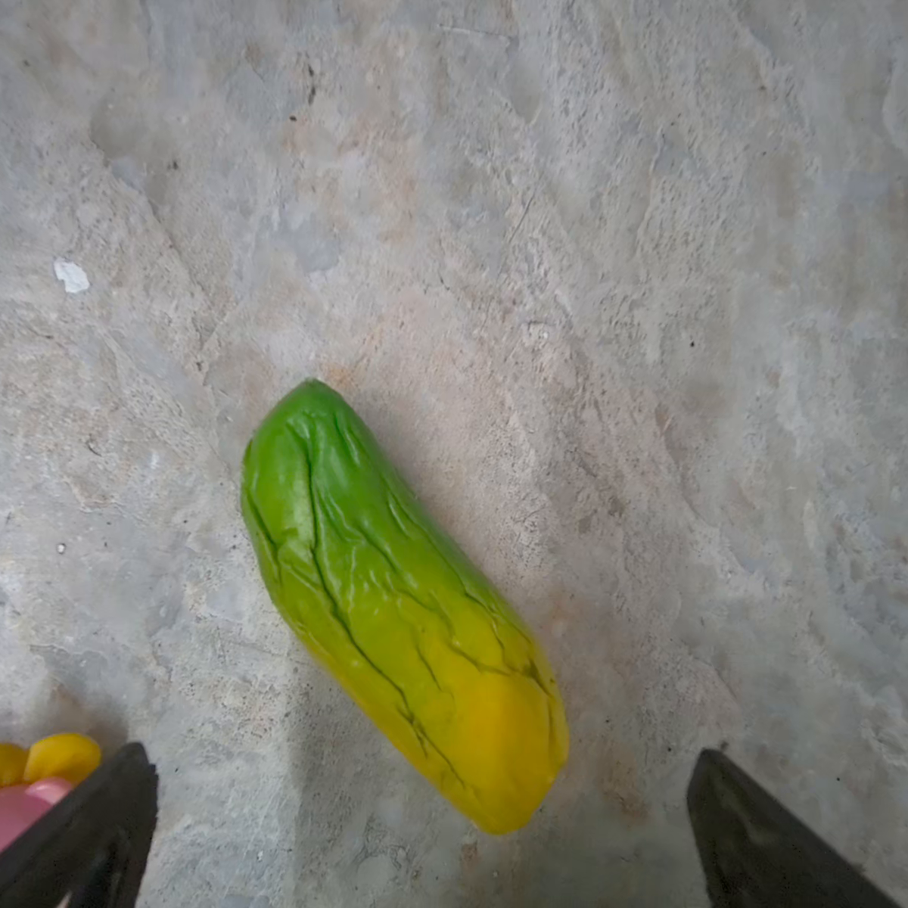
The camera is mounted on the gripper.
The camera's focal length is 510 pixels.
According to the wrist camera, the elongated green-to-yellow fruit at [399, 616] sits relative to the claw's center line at 8 mm up.
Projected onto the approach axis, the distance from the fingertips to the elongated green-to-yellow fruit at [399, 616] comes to 33 mm.
